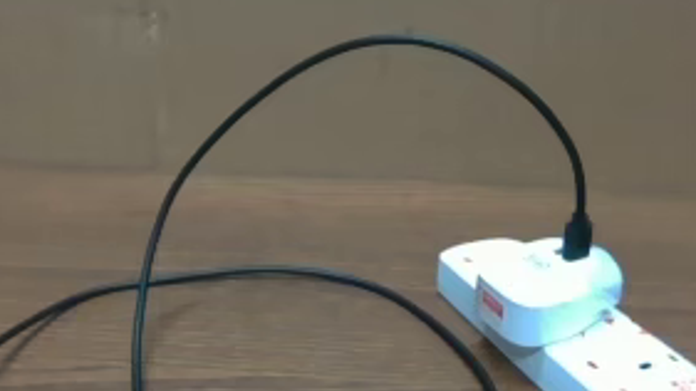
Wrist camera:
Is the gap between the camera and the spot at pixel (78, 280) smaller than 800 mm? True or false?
true
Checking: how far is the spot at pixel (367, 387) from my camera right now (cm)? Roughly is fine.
40 cm
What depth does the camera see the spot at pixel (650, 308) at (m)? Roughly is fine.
0.47 m
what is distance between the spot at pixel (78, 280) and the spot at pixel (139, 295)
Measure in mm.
78 mm
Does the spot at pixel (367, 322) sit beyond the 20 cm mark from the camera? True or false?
true
